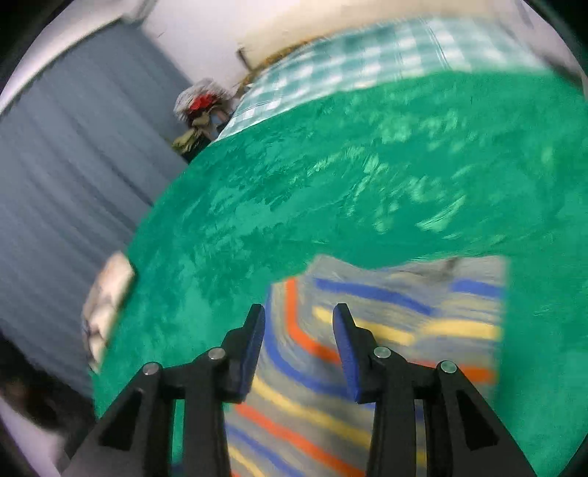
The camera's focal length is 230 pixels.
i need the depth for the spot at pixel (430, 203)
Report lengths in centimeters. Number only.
20.6
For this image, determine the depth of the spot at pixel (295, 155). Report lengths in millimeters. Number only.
434
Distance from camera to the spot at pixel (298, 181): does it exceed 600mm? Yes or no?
no
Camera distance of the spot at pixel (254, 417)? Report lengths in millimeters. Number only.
156
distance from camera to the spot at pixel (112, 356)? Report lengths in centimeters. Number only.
39.4
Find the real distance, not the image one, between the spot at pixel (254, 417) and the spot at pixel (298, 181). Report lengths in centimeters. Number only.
33.6
